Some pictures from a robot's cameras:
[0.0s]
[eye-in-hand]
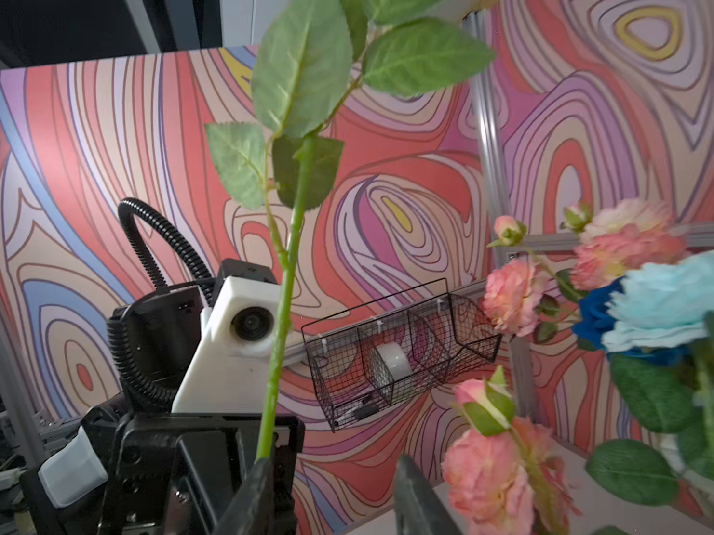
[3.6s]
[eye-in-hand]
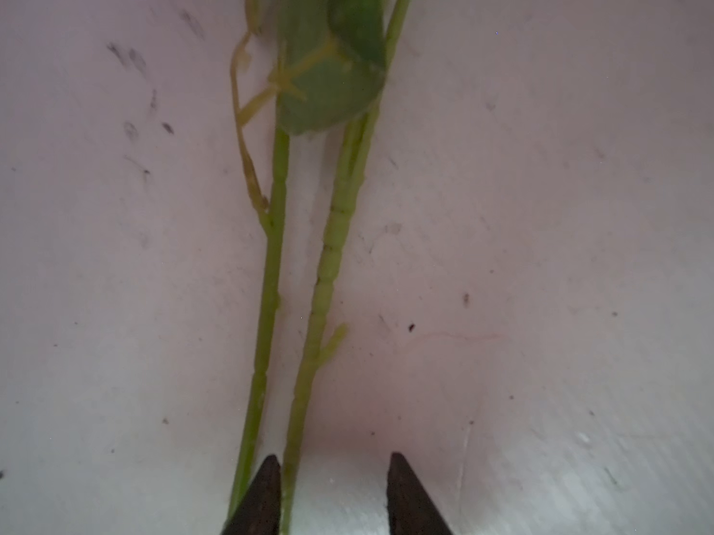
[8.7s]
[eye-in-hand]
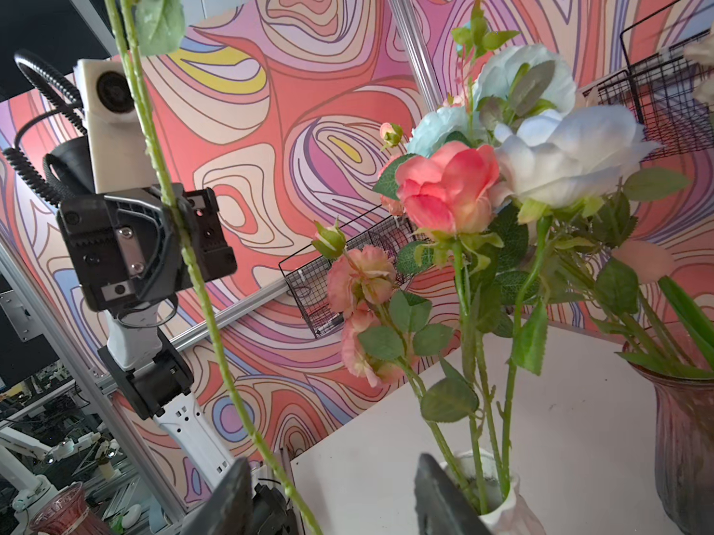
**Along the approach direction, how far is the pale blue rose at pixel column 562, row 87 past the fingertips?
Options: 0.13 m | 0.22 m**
0.22 m

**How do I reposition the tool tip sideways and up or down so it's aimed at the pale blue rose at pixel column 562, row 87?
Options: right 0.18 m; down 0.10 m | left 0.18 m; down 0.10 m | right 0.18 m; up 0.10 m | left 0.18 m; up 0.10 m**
right 0.18 m; up 0.10 m

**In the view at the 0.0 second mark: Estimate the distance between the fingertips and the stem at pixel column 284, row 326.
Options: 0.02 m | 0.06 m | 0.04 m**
0.06 m

